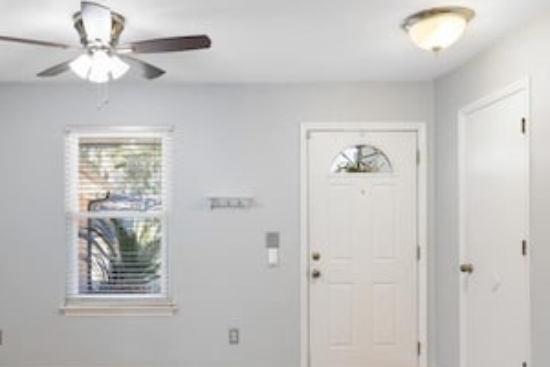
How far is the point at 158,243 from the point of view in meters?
4.90

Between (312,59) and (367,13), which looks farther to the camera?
(312,59)

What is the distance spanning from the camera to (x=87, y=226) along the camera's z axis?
480 cm

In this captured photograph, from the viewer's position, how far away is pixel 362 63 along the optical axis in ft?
15.6

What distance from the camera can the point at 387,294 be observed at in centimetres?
514

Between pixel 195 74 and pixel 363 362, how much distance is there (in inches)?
110

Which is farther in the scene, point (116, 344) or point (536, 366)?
point (116, 344)

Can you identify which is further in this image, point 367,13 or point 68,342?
point 68,342

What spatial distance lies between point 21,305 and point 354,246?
9.44ft

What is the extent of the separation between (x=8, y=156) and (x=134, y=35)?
1.72 metres

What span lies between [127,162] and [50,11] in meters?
1.76

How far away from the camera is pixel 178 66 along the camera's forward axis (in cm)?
455

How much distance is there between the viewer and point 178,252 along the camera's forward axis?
4861mm

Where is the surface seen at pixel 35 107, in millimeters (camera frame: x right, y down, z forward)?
(-2026, -644, 4791)

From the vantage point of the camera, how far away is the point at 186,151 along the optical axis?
496 cm

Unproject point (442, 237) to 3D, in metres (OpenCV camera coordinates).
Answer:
(1.35, 0.47, 5.07)

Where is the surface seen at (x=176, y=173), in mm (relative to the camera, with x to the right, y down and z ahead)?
(-845, -79, 4930)

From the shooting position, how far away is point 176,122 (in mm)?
4977

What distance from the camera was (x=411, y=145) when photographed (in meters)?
5.31

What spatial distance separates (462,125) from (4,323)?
400cm

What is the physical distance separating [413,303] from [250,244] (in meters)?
1.49
